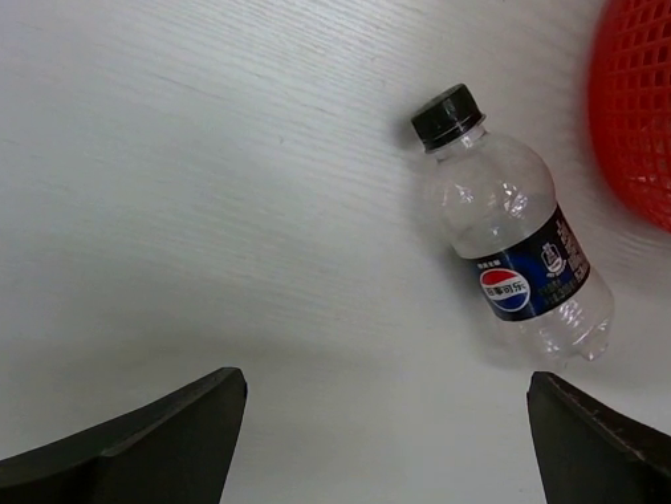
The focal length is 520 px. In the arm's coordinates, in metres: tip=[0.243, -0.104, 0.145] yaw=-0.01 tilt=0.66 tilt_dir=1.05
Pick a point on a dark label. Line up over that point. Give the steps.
Dark label: pixel (532, 277)
Going straight down, the gripper lands at: (302, 280)
Gap right in the image ≈ 0.099 m
Gap up in the image ≈ 0.006 m
Image right, in the arm's axes = (cos(yaw), sin(yaw)) = (cos(-0.01), sin(-0.01)) = (1.000, -0.010)
Image up, in the arm's axes = (-sin(yaw), cos(yaw)) = (0.010, 1.000)
Move = gap right × image right + gap up × image up = 0.099 × (1.000, -0.010) + 0.006 × (0.010, 1.000) = (0.099, 0.005) m
Goal = tip + move = (0.243, -0.104) + (0.099, 0.005) = (0.342, -0.099) m
Distance to move = √(0.099² + 0.005²) = 0.099 m
Lined up before the move (within 0.02 m)? 0.099 ≥ 0.02, so no
